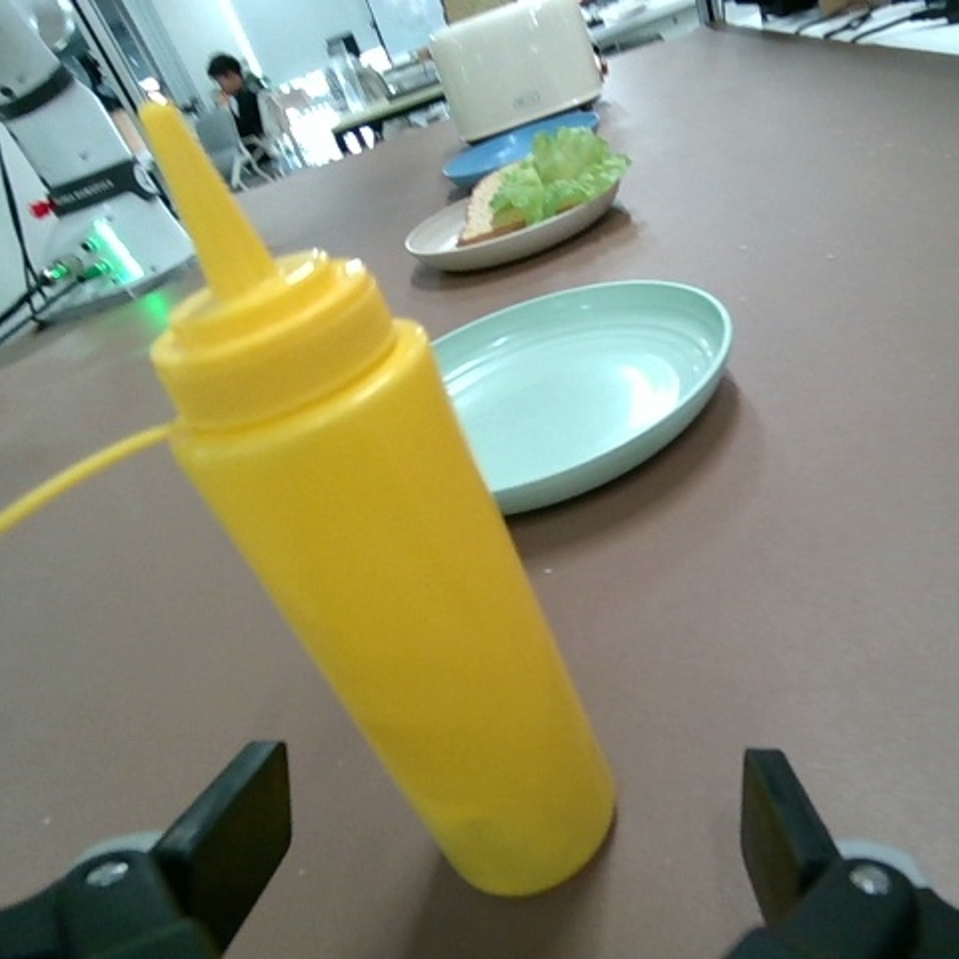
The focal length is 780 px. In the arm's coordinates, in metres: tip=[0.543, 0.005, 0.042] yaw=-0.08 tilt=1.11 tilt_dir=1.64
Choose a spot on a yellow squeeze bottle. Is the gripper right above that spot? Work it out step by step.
Yellow squeeze bottle: at (380, 580)
Spot straight below the gripper: (523, 764)
Gap right in the image: about -0.005 m
Gap up in the image: about -0.003 m
Image right, in the arm's axes = (cos(yaw), sin(yaw)) = (cos(-0.08), sin(-0.08)) = (0.997, -0.080)
Image up, in the arm's axes = (-sin(yaw), cos(yaw)) = (0.080, 0.997)
Move = gap right * image right + gap up * image up = -0.005 * (0.997, -0.080) + (-0.003) * (0.080, 0.997) = (-0.005, -0.003) m
New position = tip + move = (0.543, 0.005) + (-0.005, -0.003) = (0.538, 0.002) m
Distance to move = sqrt((-0.005)^2 + (-0.003)^2) = 0.006 m
Lined up (within 0.02 m)? 0.006 < 0.02, so yes
